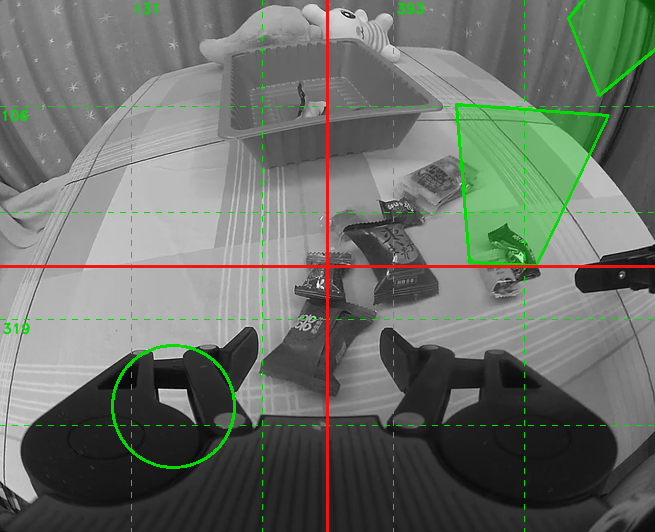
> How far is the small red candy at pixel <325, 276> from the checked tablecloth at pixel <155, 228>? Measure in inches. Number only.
6.9
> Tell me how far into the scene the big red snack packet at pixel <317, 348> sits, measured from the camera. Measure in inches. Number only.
6.5
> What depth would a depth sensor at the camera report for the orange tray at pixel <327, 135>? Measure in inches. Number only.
10.9
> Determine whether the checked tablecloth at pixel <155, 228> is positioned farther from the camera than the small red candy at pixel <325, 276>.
yes
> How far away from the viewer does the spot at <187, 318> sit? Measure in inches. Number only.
8.1
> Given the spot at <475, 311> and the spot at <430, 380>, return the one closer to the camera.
spot at <430, 380>
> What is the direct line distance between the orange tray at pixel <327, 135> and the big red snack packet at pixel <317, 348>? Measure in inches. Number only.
8.0
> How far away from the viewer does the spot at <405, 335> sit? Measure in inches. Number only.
7.6
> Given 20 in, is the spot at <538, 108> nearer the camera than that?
no
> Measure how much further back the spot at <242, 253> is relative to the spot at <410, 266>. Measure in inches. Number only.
1.8
